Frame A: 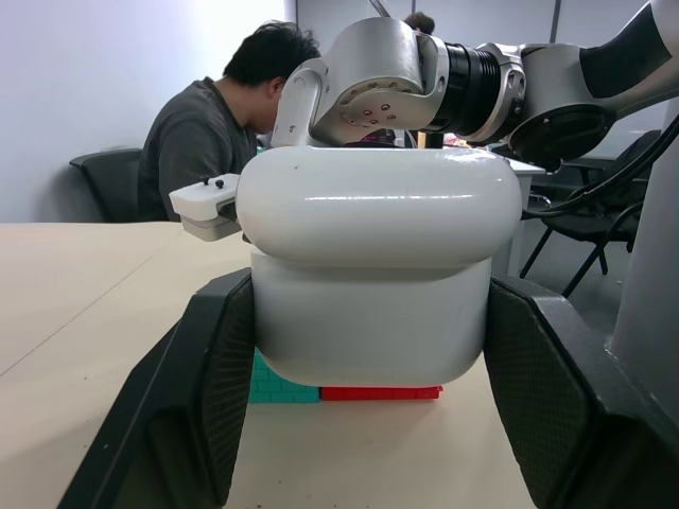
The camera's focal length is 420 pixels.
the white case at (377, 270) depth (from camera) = 0.084 metres
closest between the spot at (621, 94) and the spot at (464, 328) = the spot at (464, 328)
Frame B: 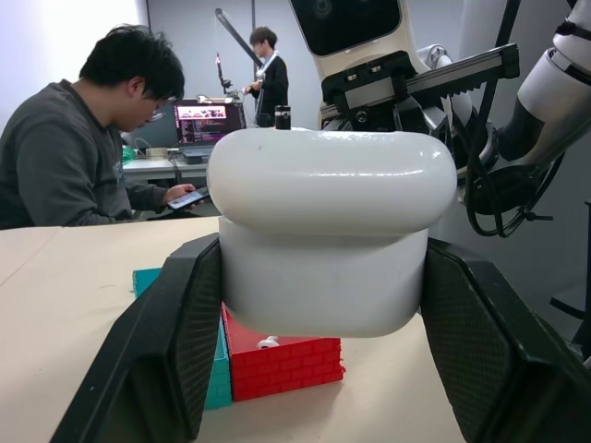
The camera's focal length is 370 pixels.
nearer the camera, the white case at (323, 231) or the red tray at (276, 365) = the white case
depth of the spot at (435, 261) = 0.085 metres
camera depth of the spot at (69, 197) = 0.823 metres
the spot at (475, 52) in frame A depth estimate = 0.267 metres
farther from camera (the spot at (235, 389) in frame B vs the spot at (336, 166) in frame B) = the spot at (235, 389) in frame B
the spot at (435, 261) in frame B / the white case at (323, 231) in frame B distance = 0.028 metres
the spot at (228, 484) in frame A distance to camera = 0.073 metres
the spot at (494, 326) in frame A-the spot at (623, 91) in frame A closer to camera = the spot at (494, 326) in frame A
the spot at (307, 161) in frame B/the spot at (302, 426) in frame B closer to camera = the spot at (307, 161) in frame B
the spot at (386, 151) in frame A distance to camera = 0.084 metres
